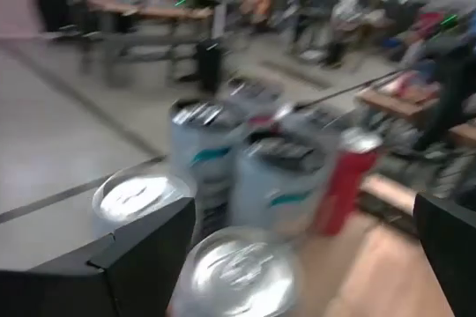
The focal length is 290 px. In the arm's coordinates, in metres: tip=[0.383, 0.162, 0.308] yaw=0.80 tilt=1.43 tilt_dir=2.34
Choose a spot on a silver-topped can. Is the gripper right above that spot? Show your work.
Silver-topped can: at (240, 272)
Spot straight below the gripper: (271, 302)
Offset right in the picture ≈ -0.018 m
Offset up in the picture ≈ 0.011 m
Picture right, in the arm's axes = (cos(yaw), sin(yaw)) = (cos(0.80), sin(0.80)) = (0.697, 0.717)
Picture up, in the arm's axes = (-sin(yaw), cos(yaw)) = (-0.717, 0.697)
Move = offset right × picture right + offset up × picture up = -0.018 × (0.697, 0.717) + 0.011 × (-0.717, 0.697) = (-0.020, -0.005) m
New position = tip + move = (0.383, 0.162) + (-0.020, -0.005) = (0.363, 0.157) m
Length of the move = √((-0.020)² + (-0.005)²) = 0.021 m
Lined up (within 0.02 m)? 0.021 ≥ 0.02, so no
